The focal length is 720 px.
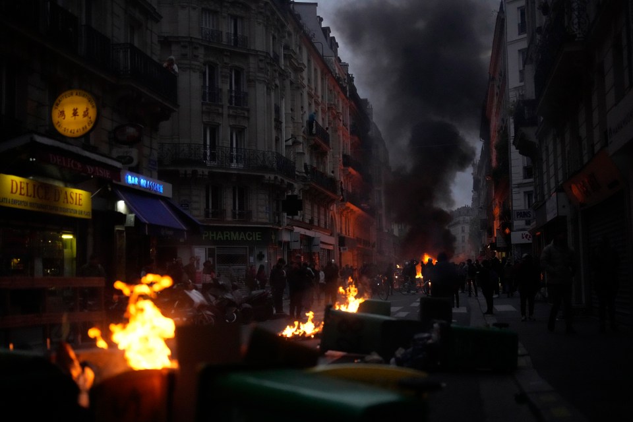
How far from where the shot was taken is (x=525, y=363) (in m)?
9.33

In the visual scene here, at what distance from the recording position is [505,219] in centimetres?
4803

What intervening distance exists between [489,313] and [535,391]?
12.4 metres

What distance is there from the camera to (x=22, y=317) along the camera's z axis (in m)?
10.3

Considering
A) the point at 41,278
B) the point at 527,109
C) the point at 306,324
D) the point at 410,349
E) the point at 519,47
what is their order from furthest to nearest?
the point at 519,47, the point at 527,109, the point at 306,324, the point at 41,278, the point at 410,349

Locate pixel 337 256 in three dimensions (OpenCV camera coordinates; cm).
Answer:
(165, 358, 5709)

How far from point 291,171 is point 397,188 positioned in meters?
20.0

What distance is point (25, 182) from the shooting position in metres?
15.1

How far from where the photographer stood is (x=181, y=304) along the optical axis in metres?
15.6

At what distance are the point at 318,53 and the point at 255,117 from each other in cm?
1542

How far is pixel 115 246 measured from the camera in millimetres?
19938

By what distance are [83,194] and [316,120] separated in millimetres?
33088

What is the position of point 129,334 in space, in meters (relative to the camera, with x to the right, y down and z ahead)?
(-1.53, 1.01, 5.90)

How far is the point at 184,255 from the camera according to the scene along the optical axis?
35594mm

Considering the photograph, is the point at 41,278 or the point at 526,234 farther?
the point at 526,234

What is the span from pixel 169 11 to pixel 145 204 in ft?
60.9

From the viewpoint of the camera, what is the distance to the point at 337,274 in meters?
23.5

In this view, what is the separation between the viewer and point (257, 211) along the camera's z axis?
37844mm

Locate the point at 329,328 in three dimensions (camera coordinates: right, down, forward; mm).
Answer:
(174, 1596, 9758)

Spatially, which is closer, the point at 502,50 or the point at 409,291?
the point at 409,291

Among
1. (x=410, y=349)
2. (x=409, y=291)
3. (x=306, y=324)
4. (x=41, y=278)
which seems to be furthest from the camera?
(x=409, y=291)

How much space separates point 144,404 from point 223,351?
0.94 meters

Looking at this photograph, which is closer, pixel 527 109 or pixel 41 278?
pixel 41 278
